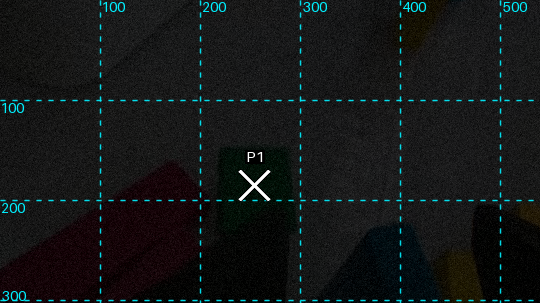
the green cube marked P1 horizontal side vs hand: Left.
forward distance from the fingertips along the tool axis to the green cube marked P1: 78 mm.
